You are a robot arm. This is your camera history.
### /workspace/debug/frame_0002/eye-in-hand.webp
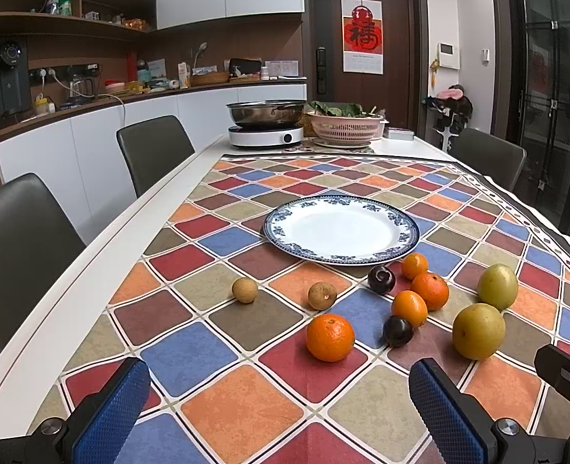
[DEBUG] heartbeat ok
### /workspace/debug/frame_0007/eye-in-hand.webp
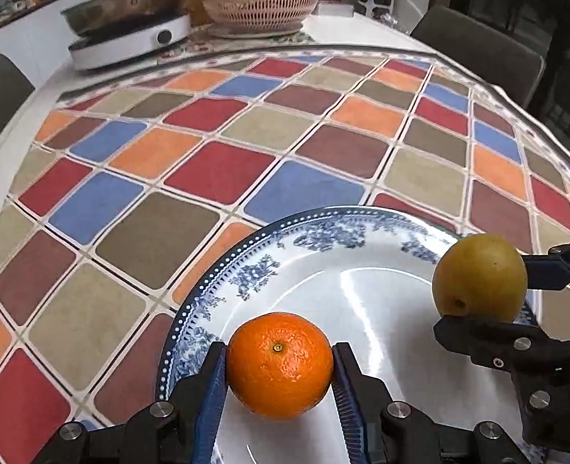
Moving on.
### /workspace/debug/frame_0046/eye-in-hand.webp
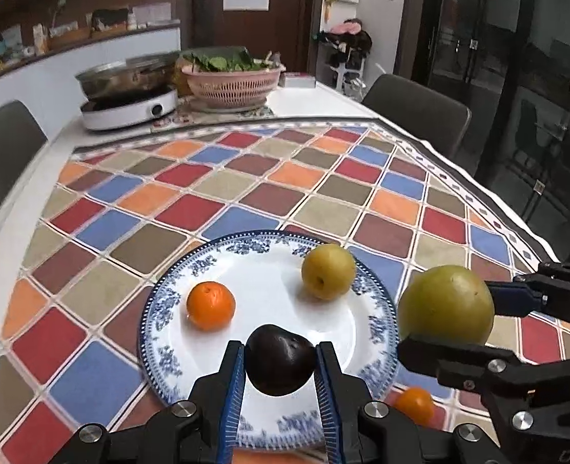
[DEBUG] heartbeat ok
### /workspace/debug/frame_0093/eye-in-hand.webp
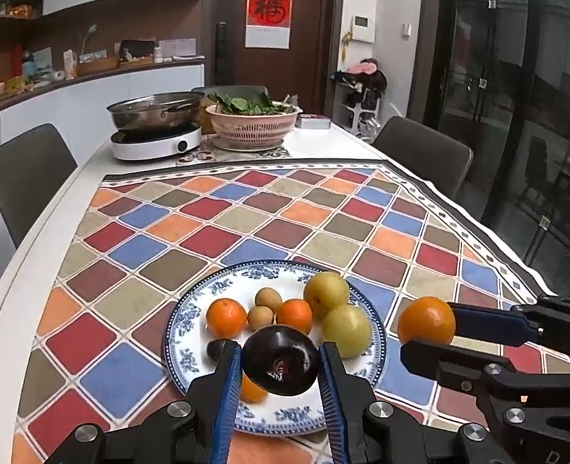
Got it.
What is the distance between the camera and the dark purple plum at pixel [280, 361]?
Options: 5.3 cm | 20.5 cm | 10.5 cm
10.5 cm
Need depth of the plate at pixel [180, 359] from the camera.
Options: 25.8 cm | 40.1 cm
25.8 cm
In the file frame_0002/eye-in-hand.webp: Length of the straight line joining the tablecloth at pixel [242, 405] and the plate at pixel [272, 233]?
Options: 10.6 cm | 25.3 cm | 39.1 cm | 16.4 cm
25.3 cm
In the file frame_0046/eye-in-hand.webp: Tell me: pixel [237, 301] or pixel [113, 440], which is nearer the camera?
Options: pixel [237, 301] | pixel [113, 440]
pixel [113, 440]
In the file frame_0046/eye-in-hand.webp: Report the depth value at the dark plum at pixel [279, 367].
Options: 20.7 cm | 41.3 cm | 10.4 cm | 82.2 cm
10.4 cm
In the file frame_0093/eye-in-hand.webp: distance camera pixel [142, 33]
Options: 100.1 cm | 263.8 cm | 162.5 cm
162.5 cm
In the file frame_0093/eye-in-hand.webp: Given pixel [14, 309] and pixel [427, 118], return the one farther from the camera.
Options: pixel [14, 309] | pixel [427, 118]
pixel [427, 118]
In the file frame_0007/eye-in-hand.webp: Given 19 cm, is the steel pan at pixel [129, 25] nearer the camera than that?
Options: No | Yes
No
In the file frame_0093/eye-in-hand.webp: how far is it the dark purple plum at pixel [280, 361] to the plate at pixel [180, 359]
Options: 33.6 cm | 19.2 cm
19.2 cm
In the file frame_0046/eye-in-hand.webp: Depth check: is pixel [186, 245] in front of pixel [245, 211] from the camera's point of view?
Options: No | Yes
Yes
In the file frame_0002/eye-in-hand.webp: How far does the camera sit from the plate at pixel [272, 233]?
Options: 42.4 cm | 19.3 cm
42.4 cm
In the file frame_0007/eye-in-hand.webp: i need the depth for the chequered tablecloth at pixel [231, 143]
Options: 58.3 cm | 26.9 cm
26.9 cm
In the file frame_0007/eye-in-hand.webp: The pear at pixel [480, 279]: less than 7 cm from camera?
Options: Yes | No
No
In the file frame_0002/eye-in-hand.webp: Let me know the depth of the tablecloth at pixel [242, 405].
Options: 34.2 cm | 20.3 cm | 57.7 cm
20.3 cm
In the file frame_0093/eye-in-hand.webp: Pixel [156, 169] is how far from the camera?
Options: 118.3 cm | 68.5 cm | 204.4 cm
68.5 cm
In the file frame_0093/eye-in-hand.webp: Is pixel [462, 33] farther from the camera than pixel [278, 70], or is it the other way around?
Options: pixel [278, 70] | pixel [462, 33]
pixel [278, 70]
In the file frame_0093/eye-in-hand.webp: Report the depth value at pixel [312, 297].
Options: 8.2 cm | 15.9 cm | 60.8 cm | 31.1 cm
31.1 cm
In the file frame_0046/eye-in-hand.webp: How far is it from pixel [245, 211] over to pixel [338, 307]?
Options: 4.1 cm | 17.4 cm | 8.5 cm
17.4 cm
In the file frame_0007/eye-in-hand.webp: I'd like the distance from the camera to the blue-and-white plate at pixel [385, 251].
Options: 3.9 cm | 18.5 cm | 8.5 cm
18.5 cm
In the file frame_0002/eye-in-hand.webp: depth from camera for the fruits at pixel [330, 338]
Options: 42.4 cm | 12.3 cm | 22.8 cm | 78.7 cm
22.8 cm
